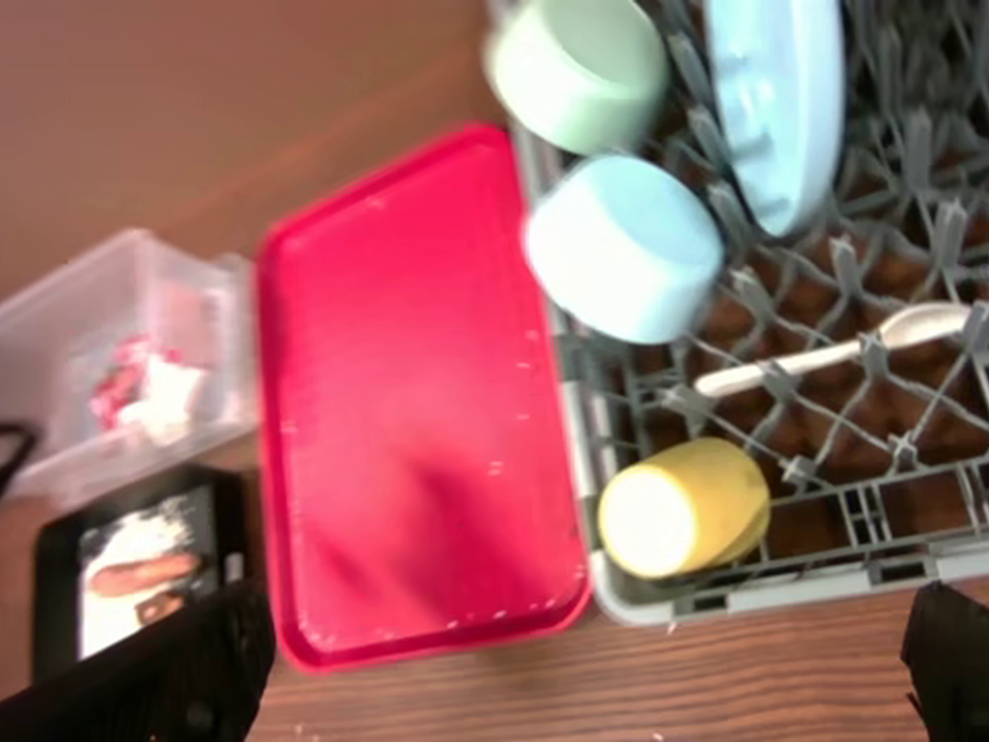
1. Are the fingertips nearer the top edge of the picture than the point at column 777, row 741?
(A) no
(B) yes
(B)
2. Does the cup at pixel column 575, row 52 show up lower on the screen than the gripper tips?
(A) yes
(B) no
(B)
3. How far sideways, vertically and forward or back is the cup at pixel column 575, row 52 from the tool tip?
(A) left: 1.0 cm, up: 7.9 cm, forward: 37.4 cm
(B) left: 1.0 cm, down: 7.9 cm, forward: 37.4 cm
(A)
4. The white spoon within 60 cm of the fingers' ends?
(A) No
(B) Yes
(B)
